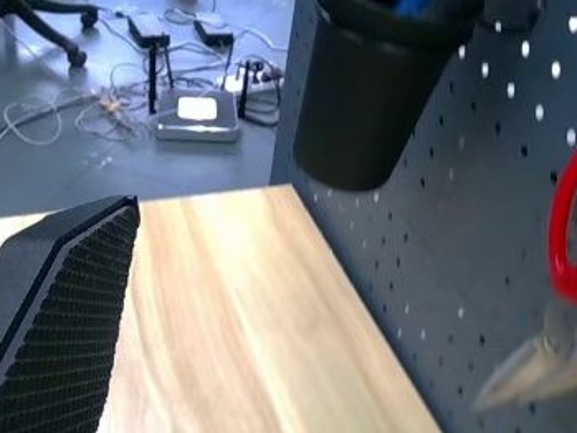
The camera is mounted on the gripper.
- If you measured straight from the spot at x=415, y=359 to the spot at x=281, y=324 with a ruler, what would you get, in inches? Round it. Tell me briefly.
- Roughly 4in.
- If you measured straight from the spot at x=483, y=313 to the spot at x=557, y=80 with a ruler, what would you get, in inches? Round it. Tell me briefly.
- Roughly 6in.
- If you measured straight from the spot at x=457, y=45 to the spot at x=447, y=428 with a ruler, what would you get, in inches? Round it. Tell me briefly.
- Roughly 11in.
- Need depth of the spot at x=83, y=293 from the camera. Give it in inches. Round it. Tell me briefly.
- Somewhere near 3in.
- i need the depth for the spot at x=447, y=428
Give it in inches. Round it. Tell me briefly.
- Maybe 18in.
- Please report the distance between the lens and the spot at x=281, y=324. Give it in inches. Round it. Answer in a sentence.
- That's 20in.
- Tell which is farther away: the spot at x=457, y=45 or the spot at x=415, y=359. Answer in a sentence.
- I'd go with the spot at x=415, y=359.
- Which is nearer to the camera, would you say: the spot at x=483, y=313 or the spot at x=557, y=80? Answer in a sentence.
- I'd say the spot at x=557, y=80.
